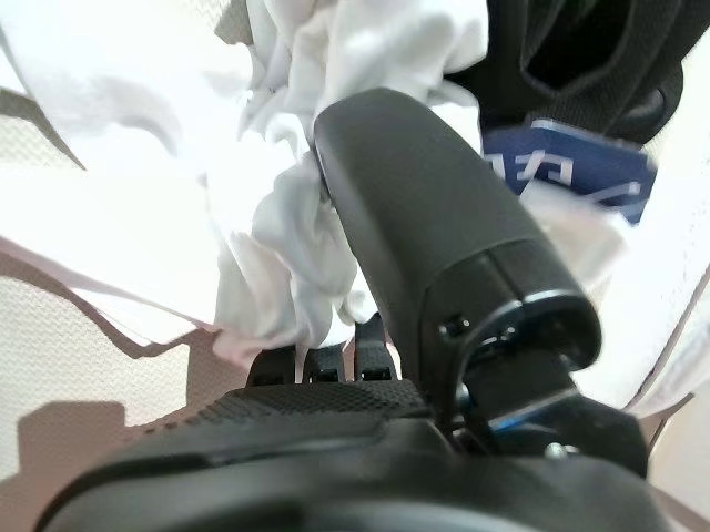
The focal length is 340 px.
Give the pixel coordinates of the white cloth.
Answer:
(276, 221)

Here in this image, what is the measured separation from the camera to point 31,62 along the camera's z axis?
10.3 cm
